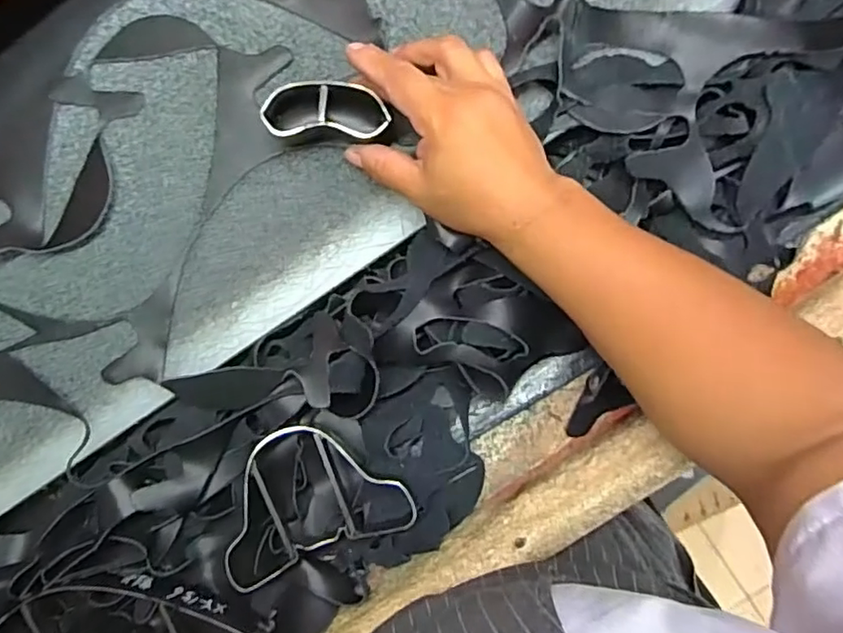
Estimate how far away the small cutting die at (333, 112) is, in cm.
37.4
